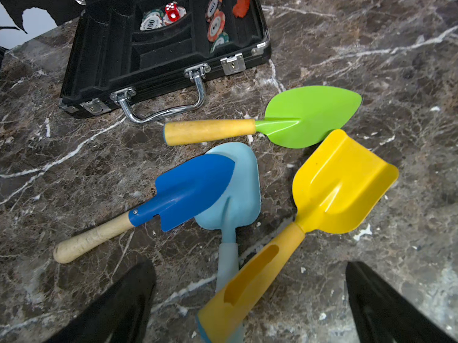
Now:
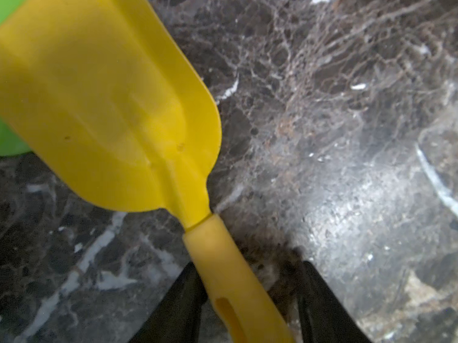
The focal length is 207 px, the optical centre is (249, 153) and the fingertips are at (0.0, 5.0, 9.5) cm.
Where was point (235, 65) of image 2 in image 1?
[393, 129]
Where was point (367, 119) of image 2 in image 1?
out of view
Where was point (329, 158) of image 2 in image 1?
[447, 175]
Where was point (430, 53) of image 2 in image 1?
out of view
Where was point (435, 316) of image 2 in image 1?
out of view
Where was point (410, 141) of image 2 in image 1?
out of view
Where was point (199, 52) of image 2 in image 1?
[375, 122]
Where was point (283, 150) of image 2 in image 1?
[420, 168]
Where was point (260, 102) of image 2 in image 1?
[406, 145]
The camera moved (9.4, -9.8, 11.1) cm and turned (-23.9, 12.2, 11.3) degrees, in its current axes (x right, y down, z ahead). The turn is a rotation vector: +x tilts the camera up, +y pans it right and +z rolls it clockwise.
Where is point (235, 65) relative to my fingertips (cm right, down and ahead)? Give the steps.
Match in image 1: (393, 129)
Lens distortion: small
With the camera's turn undone = (393, 129) rotated by (23.9, -12.2, -11.3) degrees = (337, 14)
Parallax in x = 337 - 235 = 102 px
Pixels from centre = 337 - 249 = 88 px
Depth = (focal length * move right - pixels from centre * move ahead) / parallax = (207 * 9.4 - 88 * 11.1) / 102 = (1945.8 - 976.8) / 102 = 969 / 102 = 9.5 cm
Right of the camera: about -0.6 cm
Down from the camera: about -3.8 cm
Offset = (right, down, depth) - fingertips = (-0.6, -3.8, 9.5) - (0.0, 5.0, 9.5) = (-0.6, -8.8, 0.0) cm
Between the fingers? no
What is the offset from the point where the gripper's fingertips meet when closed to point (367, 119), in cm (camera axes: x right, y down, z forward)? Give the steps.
Match in image 1: out of view, so can't triangulate
Estimated depth: about 9.3 cm
Right of the camera = (x - centre x) * depth / focal length = (367 - 249) * 9.3 / 207 = 5.3 cm
Down from the camera = (y - centre y) * depth / focal length = (119 - 153) * 9.3 / 207 = -1.5 cm
Offset = (right, down, depth) - fingertips = (5.3, -1.5, 9.3) - (0.0, 5.0, 9.5) = (5.3, -6.5, -0.2) cm
Between the fingers? no
